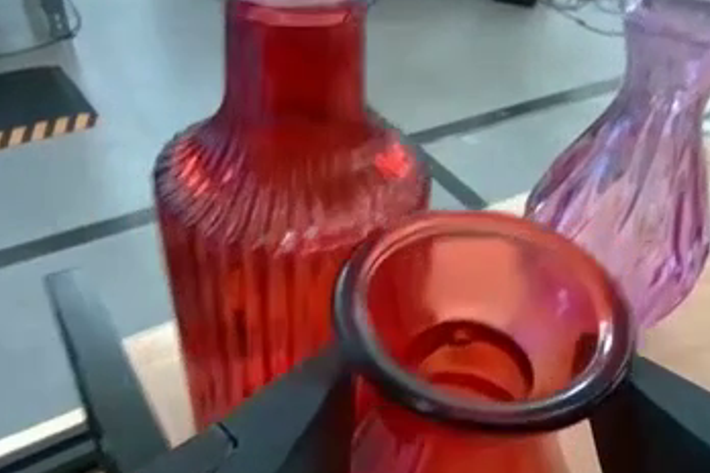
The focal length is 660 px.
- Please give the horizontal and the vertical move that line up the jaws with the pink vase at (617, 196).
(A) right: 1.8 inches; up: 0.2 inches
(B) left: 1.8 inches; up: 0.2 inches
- A
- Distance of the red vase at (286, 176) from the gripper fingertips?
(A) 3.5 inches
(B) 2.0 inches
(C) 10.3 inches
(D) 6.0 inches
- B
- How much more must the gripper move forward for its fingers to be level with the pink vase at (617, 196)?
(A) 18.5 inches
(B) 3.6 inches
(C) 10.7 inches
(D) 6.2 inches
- B
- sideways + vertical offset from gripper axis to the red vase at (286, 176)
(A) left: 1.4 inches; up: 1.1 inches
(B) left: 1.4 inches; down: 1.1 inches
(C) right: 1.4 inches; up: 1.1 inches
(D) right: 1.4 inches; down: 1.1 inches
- A
